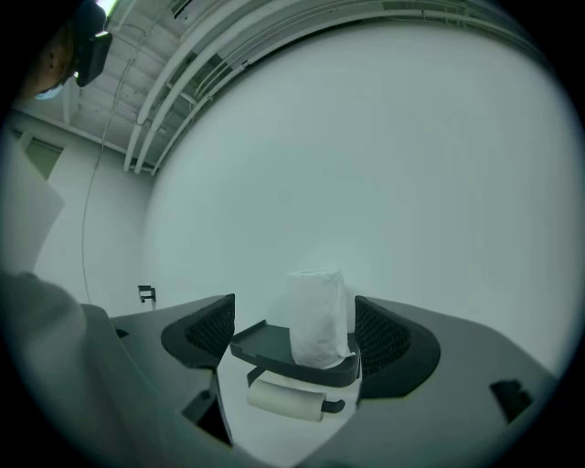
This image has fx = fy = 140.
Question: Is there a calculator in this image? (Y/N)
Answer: N

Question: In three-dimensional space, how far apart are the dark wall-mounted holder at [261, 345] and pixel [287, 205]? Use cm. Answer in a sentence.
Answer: It's about 23.2 cm.

